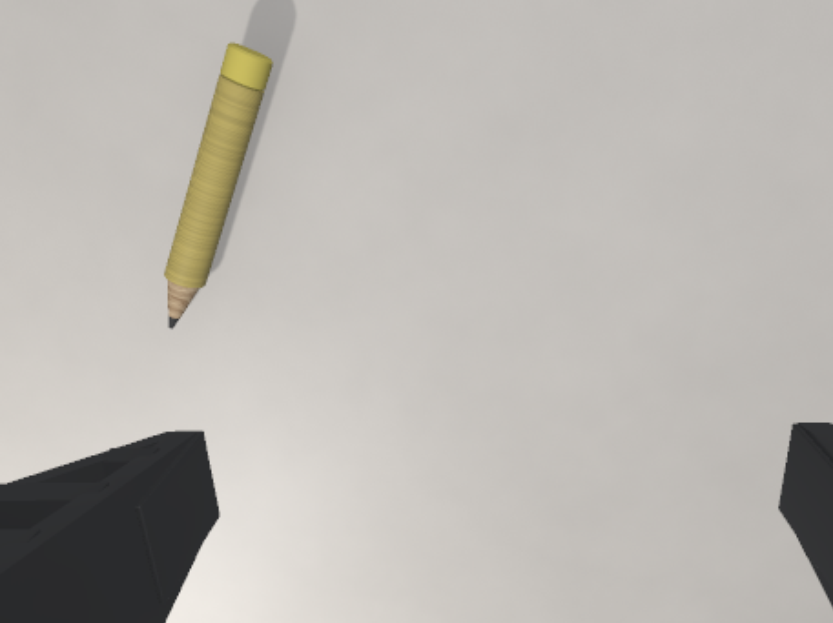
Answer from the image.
Input: Is my end effector aligned on the surface at (359, 108) inside 3.2 cm?
Output: no
Input: How much do the fingers need to go left or right to get in line with the marker (centimeters)? Digits only. Positive means left.
Output: 11.9
Input: how far forward along the gripper's pointing direction is the marker relative to the finger tips
Report lengths in centimeters. Digits only.
Output: 19.4
Input: From the wrist camera, does the surface at (381, 556) show up left or right of the gripper?
Output: left
Input: If the gripper moves 40 cm in the direction it points, is it still short of the surface at (359, 108), or not?
Output: no
Input: Please report the distance between the lens and the surface at (381, 556). Report lengths in centimeters. Digits only.
Output: 35.7
